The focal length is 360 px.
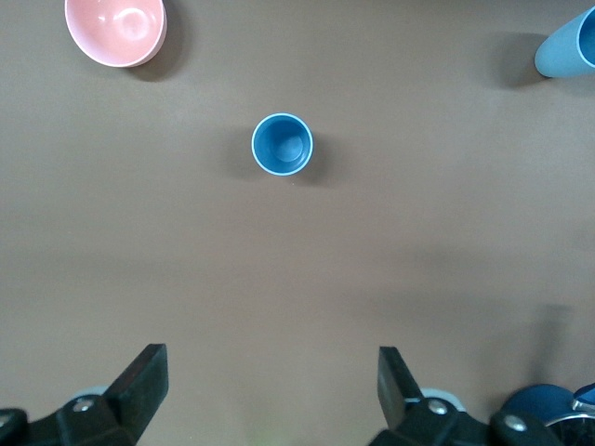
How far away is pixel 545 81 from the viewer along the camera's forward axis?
0.531 m

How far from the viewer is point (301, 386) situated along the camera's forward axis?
0.645 m

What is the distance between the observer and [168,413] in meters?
0.665

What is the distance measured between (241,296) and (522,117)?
0.528 m

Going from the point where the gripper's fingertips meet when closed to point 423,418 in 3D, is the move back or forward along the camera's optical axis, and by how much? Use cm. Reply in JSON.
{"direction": "back", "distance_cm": 6.5}

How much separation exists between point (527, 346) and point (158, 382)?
66.9 centimetres

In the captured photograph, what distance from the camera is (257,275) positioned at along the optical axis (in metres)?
0.606

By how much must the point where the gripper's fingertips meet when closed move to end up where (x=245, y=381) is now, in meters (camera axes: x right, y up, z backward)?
(-0.087, -0.224, -0.483)

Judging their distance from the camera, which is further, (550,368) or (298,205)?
(550,368)

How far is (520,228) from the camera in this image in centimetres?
57.5

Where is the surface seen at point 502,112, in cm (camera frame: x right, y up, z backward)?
(30.7, 17.0, -54.1)

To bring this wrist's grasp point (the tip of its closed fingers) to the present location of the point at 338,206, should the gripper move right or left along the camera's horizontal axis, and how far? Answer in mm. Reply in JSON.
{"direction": "right", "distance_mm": 73}

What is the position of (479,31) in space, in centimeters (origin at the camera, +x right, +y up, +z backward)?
(26.2, 28.3, -52.1)

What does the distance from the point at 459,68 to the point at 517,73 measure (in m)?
0.086

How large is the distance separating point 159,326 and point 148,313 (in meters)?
0.030

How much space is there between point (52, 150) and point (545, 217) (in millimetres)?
800

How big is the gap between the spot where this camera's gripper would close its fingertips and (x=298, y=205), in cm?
42.6

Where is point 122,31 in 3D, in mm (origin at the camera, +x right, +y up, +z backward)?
(-261, 284, -523)

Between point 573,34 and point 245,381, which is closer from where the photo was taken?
point 573,34

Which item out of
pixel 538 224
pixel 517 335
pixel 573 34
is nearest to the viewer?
pixel 573 34

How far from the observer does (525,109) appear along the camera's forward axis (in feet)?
1.770

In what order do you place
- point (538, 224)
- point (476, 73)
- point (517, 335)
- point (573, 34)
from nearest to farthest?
point (573, 34) < point (476, 73) < point (538, 224) < point (517, 335)

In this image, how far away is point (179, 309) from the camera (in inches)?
24.53

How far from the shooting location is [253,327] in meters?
0.625

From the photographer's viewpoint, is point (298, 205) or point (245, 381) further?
point (245, 381)

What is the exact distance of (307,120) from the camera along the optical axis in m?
0.554

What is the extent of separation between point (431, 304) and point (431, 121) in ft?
0.982
